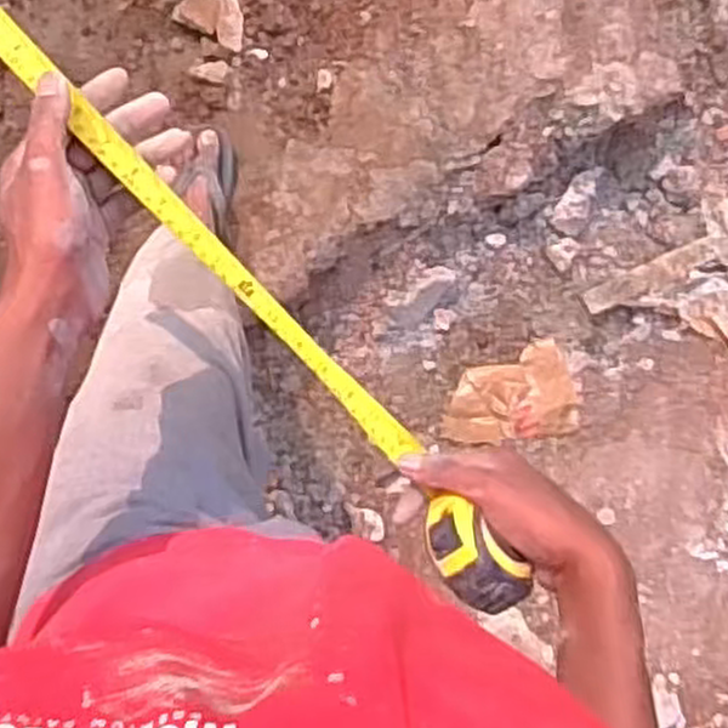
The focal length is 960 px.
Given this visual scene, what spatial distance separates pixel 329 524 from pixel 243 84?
70.4 cm

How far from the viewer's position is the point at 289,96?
4.518 feet

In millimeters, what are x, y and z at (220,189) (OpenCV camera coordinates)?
(-204, -247, 1341)

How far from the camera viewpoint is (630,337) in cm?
161.2

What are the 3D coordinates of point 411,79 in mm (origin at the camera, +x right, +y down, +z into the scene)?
(71, -422, 1407)

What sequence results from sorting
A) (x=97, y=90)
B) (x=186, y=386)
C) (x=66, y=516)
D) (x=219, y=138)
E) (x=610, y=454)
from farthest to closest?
(x=610, y=454)
(x=219, y=138)
(x=186, y=386)
(x=66, y=516)
(x=97, y=90)

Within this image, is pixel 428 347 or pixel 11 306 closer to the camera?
pixel 11 306

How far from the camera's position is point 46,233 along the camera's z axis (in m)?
0.506

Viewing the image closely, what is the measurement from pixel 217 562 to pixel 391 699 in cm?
20.4

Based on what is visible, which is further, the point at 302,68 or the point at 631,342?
the point at 631,342

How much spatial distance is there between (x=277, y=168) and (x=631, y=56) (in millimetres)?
565

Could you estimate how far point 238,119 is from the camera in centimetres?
136.5

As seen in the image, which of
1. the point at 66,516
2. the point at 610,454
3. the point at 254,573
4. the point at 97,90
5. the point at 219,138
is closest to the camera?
the point at 254,573

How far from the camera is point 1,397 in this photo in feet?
1.605

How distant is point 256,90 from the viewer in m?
1.365

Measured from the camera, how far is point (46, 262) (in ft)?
1.662

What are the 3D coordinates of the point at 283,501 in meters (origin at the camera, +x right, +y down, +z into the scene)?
(-0.129, 0.218, 1.541)

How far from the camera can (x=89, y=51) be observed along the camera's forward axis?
4.400 ft

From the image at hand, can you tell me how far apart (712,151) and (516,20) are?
0.424m

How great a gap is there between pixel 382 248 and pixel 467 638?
107.6 cm

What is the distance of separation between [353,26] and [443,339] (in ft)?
1.681

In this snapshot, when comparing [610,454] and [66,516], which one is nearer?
[66,516]

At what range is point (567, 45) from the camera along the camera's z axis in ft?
4.688
